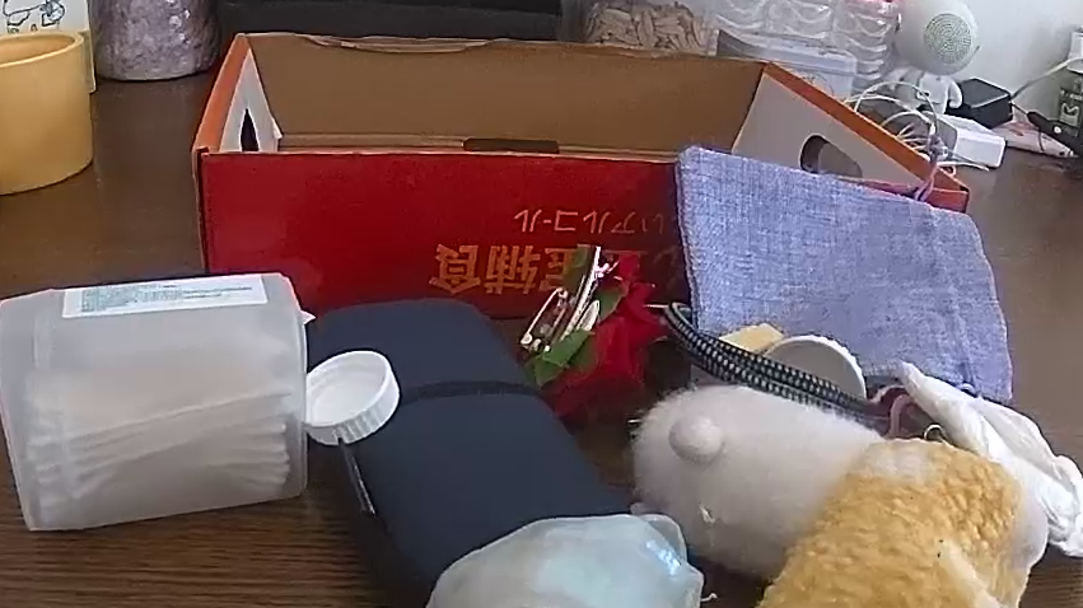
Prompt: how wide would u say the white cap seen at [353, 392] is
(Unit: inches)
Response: 1.0 inches

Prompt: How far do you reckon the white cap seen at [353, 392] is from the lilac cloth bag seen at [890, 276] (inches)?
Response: 8.9 inches

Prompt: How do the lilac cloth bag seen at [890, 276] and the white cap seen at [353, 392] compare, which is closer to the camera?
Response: The white cap

